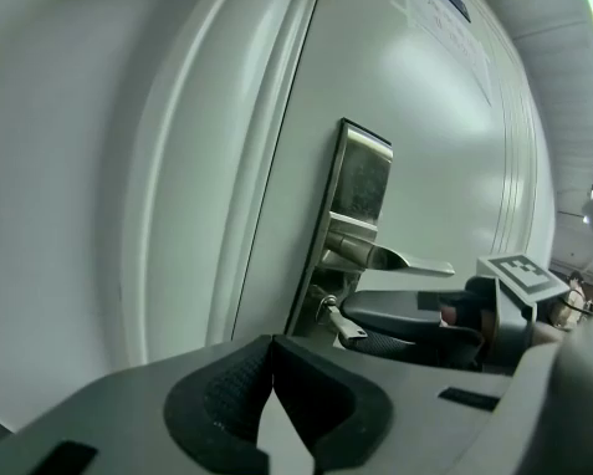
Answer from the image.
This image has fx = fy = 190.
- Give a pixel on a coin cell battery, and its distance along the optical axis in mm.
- not in view
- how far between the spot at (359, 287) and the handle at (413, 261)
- 90 mm
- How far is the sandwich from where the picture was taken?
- can't see any sandwich
